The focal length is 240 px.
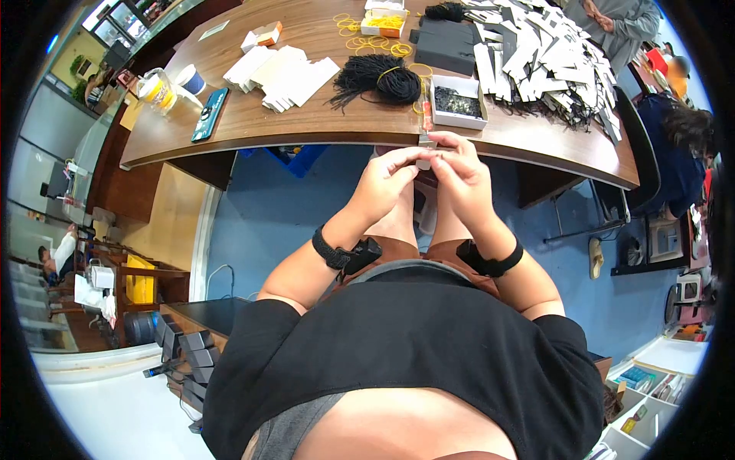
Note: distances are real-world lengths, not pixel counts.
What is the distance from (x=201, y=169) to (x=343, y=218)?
4.109 feet

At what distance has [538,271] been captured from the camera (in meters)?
0.294

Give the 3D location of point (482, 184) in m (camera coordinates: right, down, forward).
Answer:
(0.142, -0.047, 0.264)

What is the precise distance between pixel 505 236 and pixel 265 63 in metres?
0.605

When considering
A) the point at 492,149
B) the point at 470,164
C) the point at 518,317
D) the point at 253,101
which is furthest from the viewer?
the point at 253,101

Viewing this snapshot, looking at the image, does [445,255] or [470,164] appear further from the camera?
[445,255]

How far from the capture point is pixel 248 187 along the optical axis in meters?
1.205

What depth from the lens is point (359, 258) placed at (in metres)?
0.362

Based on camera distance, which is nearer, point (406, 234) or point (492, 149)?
point (492, 149)

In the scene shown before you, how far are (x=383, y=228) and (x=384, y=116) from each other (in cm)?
22.8

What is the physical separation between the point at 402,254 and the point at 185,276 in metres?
1.379

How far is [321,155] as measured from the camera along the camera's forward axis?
1.148 m

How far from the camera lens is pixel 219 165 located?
1129mm

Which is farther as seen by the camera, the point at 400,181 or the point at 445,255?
the point at 445,255

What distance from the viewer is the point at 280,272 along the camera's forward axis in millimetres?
338

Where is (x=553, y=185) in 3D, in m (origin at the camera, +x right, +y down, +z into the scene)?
(0.914, -0.184, 0.879)

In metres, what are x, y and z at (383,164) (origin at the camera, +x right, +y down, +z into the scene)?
(0.021, -0.072, 0.291)

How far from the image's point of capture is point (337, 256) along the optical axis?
0.330 m

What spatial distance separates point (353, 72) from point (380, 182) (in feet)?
0.881

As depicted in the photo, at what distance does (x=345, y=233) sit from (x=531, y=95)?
448mm

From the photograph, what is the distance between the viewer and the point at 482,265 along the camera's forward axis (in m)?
0.331

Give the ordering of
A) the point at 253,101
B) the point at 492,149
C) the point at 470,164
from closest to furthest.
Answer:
1. the point at 470,164
2. the point at 492,149
3. the point at 253,101

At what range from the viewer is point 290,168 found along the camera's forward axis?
3.794 feet
